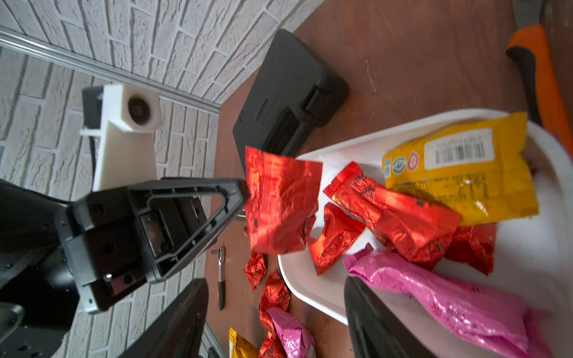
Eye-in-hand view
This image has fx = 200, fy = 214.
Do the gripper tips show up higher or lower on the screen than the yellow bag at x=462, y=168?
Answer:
lower
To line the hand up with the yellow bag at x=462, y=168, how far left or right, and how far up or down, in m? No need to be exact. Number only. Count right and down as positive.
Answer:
(+0.11, -0.04)
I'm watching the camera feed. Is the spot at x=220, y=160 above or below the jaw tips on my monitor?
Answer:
above
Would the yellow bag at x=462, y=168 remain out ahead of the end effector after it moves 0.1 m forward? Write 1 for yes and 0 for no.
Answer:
0
